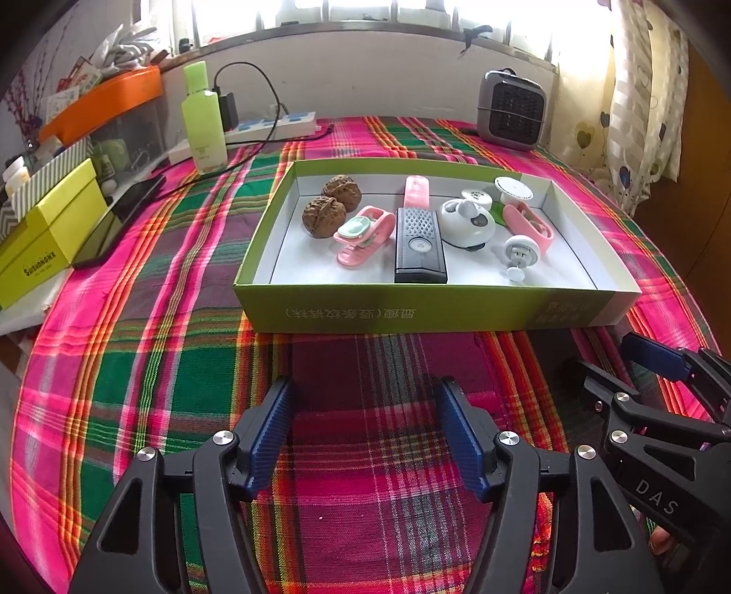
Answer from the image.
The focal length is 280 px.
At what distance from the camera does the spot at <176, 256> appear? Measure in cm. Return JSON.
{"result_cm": 18.6}
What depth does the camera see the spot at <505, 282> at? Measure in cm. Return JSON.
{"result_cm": 16.6}
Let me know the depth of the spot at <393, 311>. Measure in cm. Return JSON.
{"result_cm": 12.6}
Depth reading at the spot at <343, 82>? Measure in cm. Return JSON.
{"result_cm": 44.4}
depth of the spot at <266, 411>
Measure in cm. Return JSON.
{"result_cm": 9.0}
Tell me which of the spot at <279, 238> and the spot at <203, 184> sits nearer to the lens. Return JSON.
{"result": "spot at <279, 238>"}
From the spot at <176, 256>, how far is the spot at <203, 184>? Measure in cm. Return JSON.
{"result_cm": 13.9}
